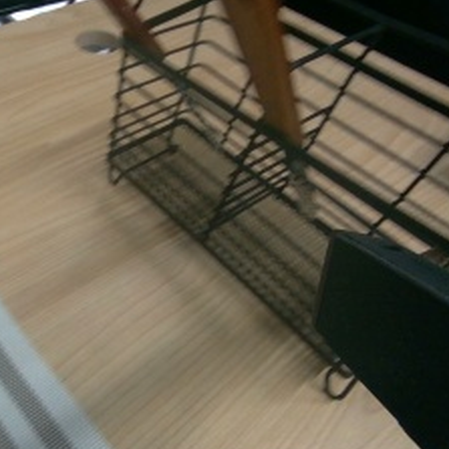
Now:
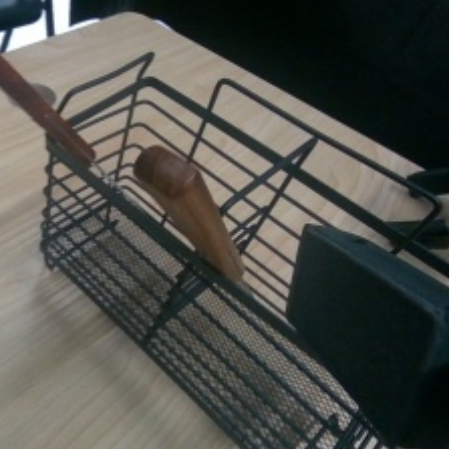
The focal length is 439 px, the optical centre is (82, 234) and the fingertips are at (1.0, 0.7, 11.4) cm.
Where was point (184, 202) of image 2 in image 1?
[256, 7]
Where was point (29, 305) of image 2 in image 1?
[93, 213]
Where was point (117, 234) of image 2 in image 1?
[182, 154]
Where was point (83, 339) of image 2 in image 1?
[144, 243]
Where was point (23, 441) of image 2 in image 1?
[86, 320]
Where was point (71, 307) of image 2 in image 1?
[133, 216]
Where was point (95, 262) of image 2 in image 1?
[161, 177]
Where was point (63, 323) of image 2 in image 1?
[125, 229]
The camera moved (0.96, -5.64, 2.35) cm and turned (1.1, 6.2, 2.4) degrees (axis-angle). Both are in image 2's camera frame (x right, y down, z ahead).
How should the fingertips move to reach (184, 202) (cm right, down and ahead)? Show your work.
Match in image 1: (256, 7)
Lens distortion: small
With the camera's turn undone = (256, 7) rotated by (-1.1, -6.2, -2.4) degrees = (193, 19)
Parallax in y = 19 − 202 = -183 px
Pixels from centre = 19 − 234 = -215 px
Depth = (focal length × move down − pixels from centre × move ahead) / parallax = (439 × (-5.64) − (-215) × 2.35) / (-183) = (-2475.96 − (-505.25)) / (-183) = -1970.71 / (-183) = 10.8 cm
Right of the camera = (x − centre x) × depth / focal length = (184 − 82) × 10.8 / 439 = 2.5 cm
Down from the camera = (y − centre y) × depth / focal length = (202 − 234) × 10.8 / 439 = -0.8 cm
From the fingertips = (right, down, depth) − fingertips = (2.5, -0.8, 10.8) − (1.0, 0.7, 11.4) = (1.5, -1.5, -0.6) cm
Between the fingers? maybe
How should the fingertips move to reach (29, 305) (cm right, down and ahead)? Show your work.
Match in image 1: (93, 213)
Lens distortion: small
With the camera's turn undone = (93, 213) rotated by (-1.1, -6.2, -2.4) degrees = (45, 222)
Parallax in y = 222 − 305 = -83 px
Pixels from centre = 222 − 234 = -12 px
Depth = (focal length × move down − pixels from centre × move ahead) / parallax = (439 × (-5.64) − (-12) × 2.35) / (-83) = (-2475.96 − (-28.2)) / (-83) = -2447.76 / (-83) = 29.5 cm
Right of the camera = (x − centre x) × depth / focal length = (29 − 82) × 29.5 / 439 = -3.6 cm
Down from the camera = (y − centre y) × depth / focal length = (305 − 234) × 29.5 / 439 = 4.8 cm
From the fingertips = (right, down, depth) − fingertips = (-3.6, 4.8, 29.5) − (1.0, 0.7, 11.4) = (-4.6, 4.1, 18.1) cm
Between the fingers? no
